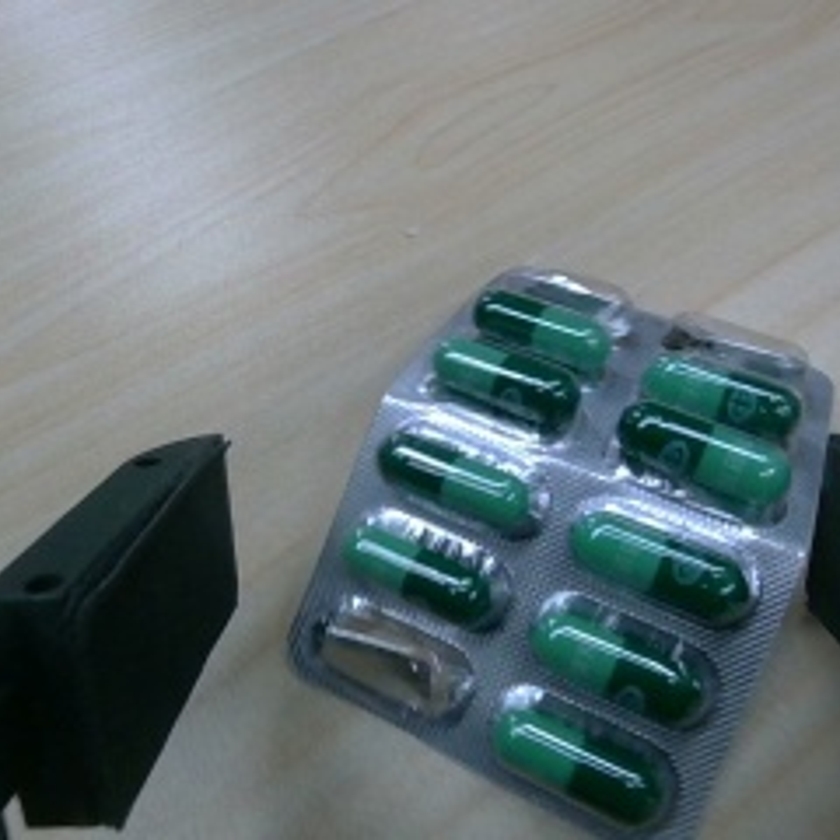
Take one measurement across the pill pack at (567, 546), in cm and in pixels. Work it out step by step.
Actual span ~ 7.3 cm
Edges: (476, 769), (661, 319)
Apparent span = sqrt((661 - 476)**2 + (769 - 319)**2) = 487 px
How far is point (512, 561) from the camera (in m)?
0.10
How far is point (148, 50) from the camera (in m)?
0.19
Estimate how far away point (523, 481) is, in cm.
10.6
